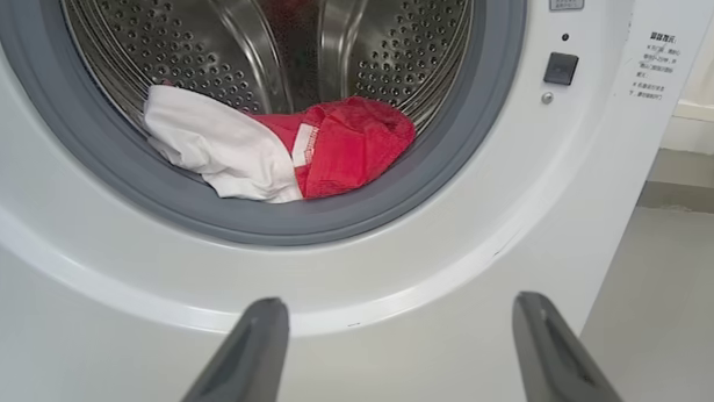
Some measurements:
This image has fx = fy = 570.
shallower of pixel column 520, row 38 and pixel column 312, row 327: Pixel column 520, row 38.
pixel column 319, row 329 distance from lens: 48.0 cm.
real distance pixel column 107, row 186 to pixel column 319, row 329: 19.7 cm.
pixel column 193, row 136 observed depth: 43.2 cm.
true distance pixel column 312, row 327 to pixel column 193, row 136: 18.1 cm.
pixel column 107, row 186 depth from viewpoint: 42.7 cm.
